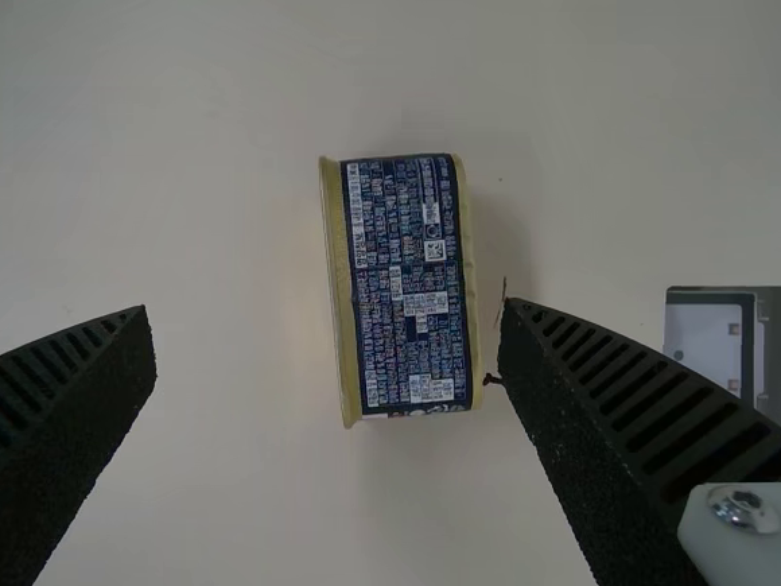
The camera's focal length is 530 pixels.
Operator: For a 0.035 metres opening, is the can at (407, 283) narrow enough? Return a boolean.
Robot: false
